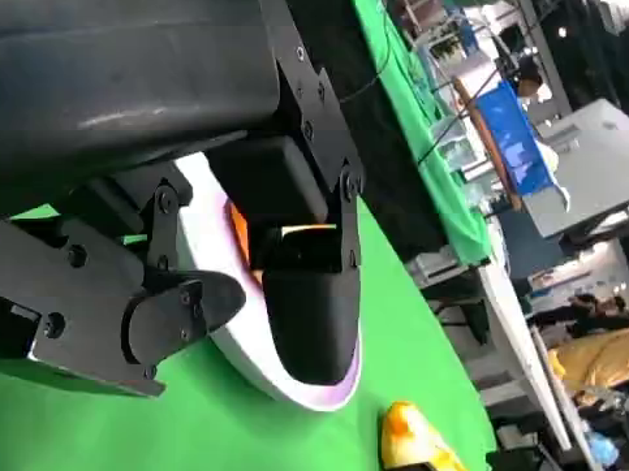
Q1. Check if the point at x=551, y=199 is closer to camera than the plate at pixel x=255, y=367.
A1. nope

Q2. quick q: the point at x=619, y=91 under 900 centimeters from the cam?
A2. yep

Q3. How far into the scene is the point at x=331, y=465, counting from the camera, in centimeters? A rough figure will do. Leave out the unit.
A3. 31

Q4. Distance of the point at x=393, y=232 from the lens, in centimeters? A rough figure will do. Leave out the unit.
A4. 108

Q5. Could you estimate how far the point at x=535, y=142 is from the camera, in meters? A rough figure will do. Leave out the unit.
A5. 1.07

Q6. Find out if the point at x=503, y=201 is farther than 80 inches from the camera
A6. nope

